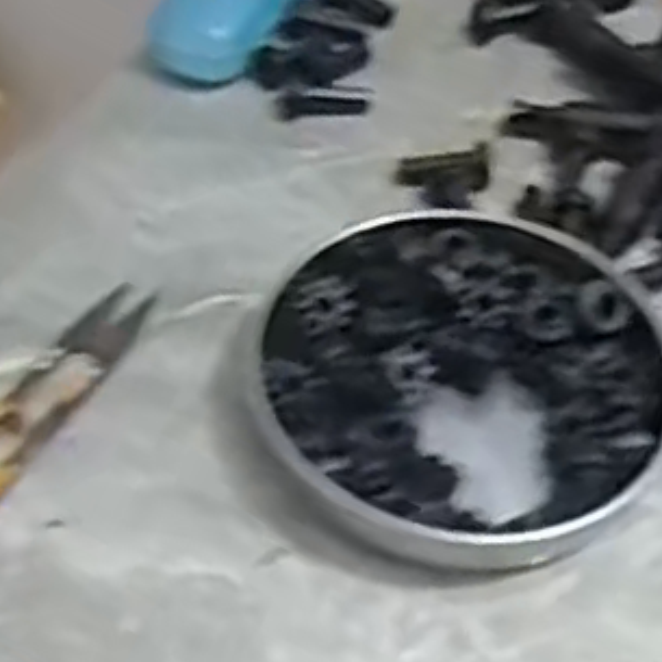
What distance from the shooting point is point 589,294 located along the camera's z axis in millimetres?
448

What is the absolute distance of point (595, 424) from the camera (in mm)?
432

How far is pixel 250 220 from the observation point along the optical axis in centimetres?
52.6

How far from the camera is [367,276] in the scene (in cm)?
46.2

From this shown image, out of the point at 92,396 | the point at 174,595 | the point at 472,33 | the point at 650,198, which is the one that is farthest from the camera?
the point at 472,33

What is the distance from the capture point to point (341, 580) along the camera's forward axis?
404 millimetres

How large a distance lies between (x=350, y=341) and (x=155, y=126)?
16.5cm

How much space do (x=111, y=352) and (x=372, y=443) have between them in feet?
0.354

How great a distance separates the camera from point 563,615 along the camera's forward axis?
0.401 m

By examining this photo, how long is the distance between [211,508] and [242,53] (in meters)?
0.242

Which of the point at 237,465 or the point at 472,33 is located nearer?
the point at 237,465

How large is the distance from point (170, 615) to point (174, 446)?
0.210 ft

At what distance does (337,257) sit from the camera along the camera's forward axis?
0.475 m

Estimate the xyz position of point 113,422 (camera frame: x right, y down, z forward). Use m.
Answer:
(-0.076, 0.032, 0.438)

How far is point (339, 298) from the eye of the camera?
454 millimetres

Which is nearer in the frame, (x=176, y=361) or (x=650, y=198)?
(x=176, y=361)

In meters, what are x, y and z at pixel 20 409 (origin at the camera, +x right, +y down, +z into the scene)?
(-0.109, 0.028, 0.435)

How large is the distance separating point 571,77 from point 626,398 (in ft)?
0.624

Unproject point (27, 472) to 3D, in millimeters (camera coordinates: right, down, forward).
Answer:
(-104, 48, 422)

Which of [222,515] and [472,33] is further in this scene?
[472,33]

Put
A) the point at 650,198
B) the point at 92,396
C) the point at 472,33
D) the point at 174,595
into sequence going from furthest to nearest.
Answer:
the point at 472,33 > the point at 650,198 > the point at 92,396 > the point at 174,595

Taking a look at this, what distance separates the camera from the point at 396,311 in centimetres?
44.9

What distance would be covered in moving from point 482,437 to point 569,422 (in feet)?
0.104
